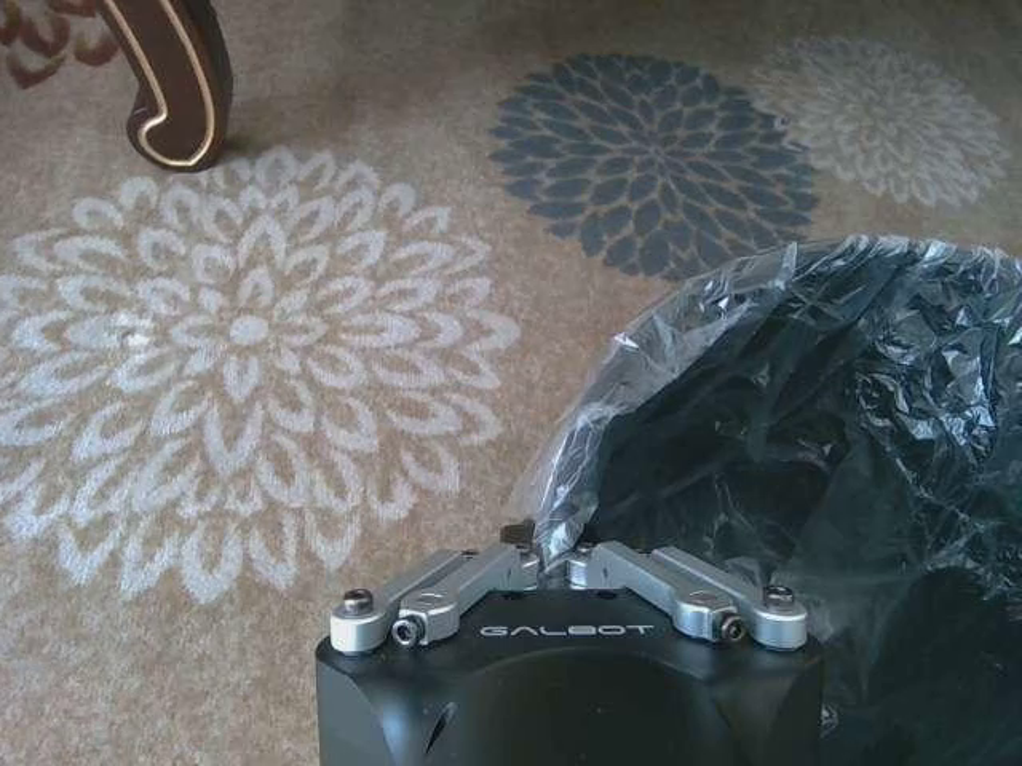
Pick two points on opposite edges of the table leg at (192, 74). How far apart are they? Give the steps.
Real size ≈ 7.8 cm
Opposite edges: (139, 87), (231, 65)
Apparent size = √((231 - 139)² + (87 - 65)²) = 95 px
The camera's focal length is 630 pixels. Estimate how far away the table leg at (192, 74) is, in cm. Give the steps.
Depth = focal length × real size / apparent size = 630 × 7.8 / 95 = 51.7 cm
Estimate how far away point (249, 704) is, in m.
0.40
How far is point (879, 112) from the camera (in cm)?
80.3
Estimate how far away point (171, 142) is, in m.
0.58
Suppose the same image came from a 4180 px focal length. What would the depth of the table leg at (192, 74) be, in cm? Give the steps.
Depth = focal length × real size / apparent size = 4180 × 7.8 / 95 = 343.2 cm
